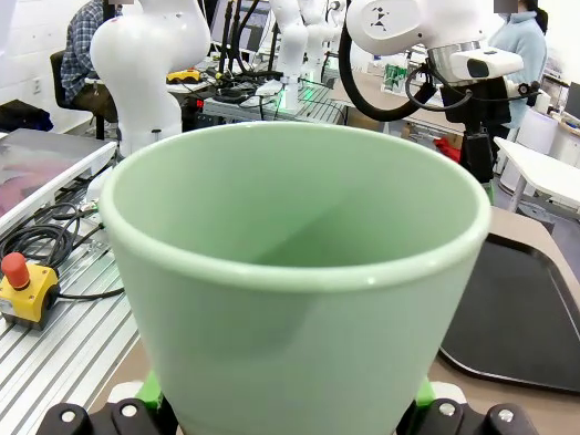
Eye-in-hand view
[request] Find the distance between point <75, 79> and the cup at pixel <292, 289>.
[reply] 235.6 cm.
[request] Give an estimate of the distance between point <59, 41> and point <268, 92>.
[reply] 205.7 cm.
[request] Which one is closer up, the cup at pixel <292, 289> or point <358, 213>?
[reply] The cup at pixel <292, 289>.
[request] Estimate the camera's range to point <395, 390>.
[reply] 7.2 cm.
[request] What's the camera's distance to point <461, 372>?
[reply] 36.7 cm.
